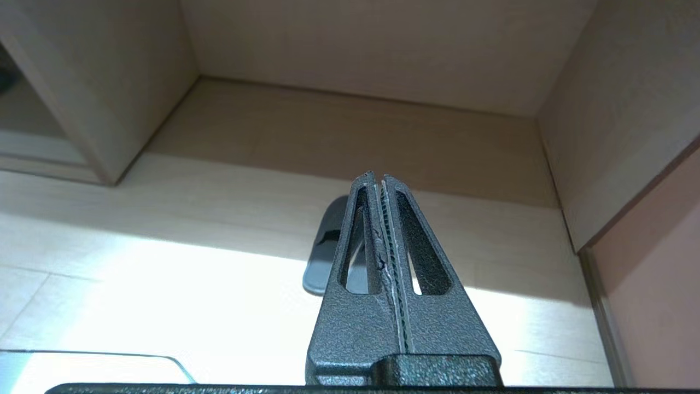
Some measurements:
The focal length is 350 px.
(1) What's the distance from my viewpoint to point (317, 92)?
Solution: 1.199 m.
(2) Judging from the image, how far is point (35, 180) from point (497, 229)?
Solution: 1.204 m.
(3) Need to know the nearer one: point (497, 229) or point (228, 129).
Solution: Point (497, 229).
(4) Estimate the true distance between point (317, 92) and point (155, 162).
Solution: 0.549 m.
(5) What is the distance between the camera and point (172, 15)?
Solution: 1.035 m.
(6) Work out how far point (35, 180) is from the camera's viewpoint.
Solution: 0.917 m.
